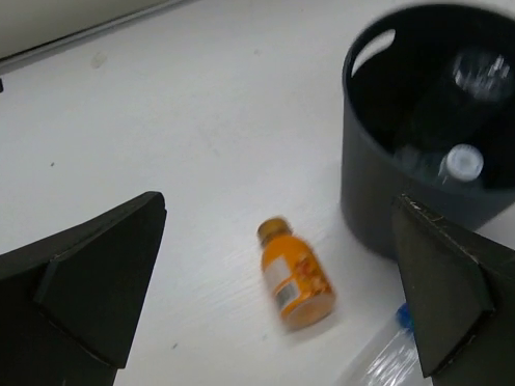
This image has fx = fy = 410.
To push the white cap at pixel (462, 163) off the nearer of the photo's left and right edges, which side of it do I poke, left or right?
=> left
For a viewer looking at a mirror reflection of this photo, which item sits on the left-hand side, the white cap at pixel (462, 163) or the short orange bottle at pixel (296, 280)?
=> the white cap
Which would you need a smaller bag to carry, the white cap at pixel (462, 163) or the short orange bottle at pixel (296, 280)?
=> the white cap
